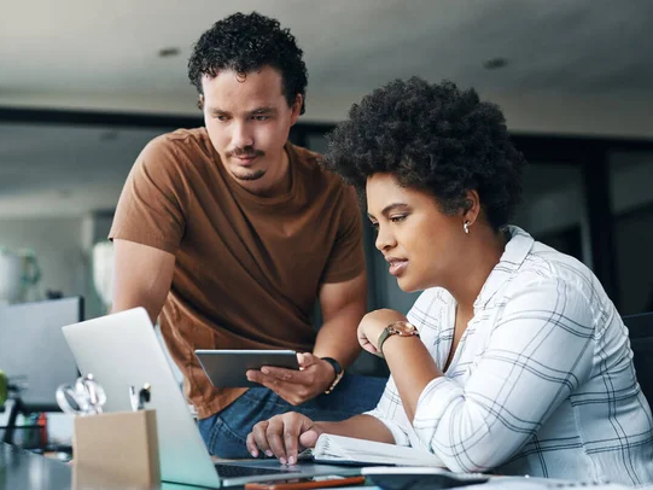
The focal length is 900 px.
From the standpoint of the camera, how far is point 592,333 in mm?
1259

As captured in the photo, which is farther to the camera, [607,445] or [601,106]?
[601,106]

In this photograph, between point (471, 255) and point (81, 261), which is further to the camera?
point (81, 261)

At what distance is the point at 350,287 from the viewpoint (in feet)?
7.44

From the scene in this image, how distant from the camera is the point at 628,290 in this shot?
20.5ft

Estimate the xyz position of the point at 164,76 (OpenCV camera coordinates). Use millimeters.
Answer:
(-926, -964, 5147)

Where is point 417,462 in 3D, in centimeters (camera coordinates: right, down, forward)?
(13, 31, 128)

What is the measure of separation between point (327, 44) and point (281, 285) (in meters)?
2.85

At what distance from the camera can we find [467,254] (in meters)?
1.46

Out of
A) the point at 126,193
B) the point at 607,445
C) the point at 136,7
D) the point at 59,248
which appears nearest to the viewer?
the point at 607,445

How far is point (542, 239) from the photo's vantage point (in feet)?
21.3

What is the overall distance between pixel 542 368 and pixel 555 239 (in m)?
5.44

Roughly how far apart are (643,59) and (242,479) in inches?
197

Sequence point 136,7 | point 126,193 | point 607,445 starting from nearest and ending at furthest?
point 607,445 → point 126,193 → point 136,7

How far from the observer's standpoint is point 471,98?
1460mm

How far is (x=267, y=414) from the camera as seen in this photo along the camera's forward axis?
2025 millimetres

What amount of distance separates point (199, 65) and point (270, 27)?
0.20m

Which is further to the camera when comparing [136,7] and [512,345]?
[136,7]

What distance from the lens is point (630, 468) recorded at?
1.26 metres

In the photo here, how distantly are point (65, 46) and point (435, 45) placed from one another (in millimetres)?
1940

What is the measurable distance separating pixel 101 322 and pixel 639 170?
594 cm

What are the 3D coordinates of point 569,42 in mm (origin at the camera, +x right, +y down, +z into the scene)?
(1340, -1117, 4971)

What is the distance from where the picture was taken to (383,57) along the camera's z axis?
5.01 metres
